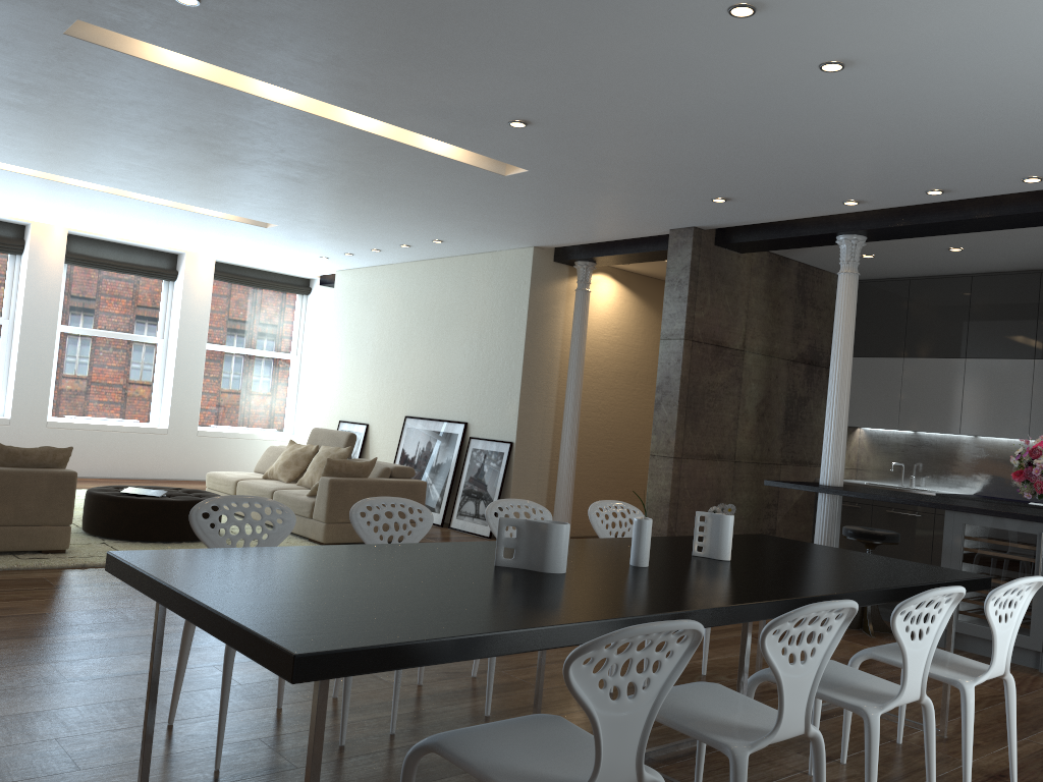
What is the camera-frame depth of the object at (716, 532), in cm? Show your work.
Edge pixels: (723, 502), (723, 560)
Real size parallel to the image plane ≈ 24.2 cm
Size in pixels = 560 - 502 = 58 px
Focal length ≈ 900 px
Distance = focal length · real size / size in pixels = 900 · 24.2 / 58 = 375.5 cm
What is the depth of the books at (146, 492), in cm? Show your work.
Edge pixels: (121, 490), (166, 493)
Real size parallel to the image plane ≈ 36.0 cm
Size in pixels = √((166 - 121)² + (493 - 490)²) = 45 px
Distance = focal length · real size / size in pixels = 900 · 36.0 / 45 = 720.0 cm
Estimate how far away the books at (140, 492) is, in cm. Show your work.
Edge pixels: (120, 490), (166, 493)
Real size parallel to the image plane ≈ 36.3 cm
Size in pixels = √((166 - 120)² + (493 - 490)²) = 46 px
Distance = focal length · real size / size in pixels = 900 · 36.3 / 46 = 710.2 cm
